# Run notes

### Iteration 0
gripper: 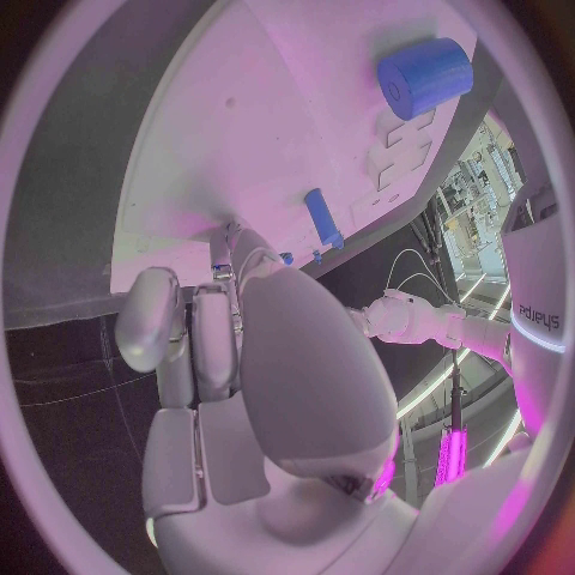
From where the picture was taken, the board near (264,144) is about 8 centimetres away.
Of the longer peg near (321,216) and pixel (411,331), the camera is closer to the longer peg near (321,216).

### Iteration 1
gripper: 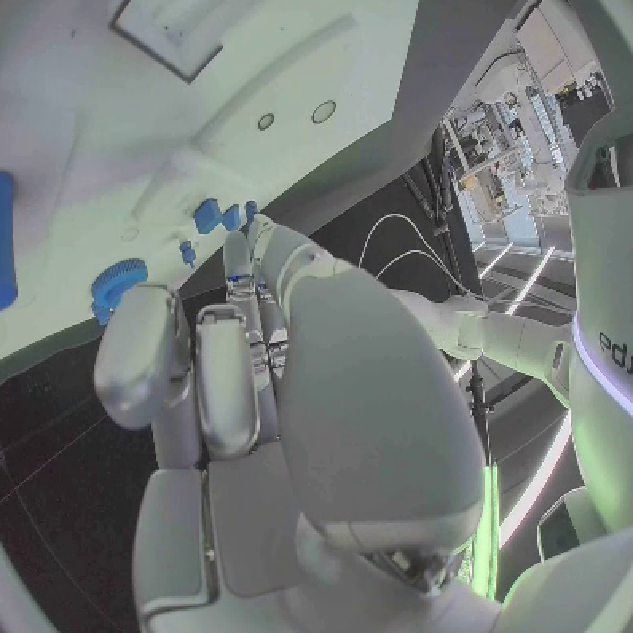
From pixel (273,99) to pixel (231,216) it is 11 centimetres.
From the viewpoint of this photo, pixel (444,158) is 51 centimetres away.
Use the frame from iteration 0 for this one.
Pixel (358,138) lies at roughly 10 centimetres from the camera.
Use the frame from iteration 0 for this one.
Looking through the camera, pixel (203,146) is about 7 centimetres away.
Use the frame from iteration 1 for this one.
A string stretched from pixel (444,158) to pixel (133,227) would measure 73 centimetres.
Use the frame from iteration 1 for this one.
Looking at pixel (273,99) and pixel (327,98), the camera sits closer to pixel (273,99).
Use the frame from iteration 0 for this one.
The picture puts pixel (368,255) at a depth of 70 centimetres.
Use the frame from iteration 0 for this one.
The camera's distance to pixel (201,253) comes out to 16 centimetres.
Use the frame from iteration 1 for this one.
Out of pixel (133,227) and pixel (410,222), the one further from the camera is pixel (410,222).
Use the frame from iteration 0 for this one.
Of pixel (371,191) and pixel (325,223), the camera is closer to pixel (325,223).
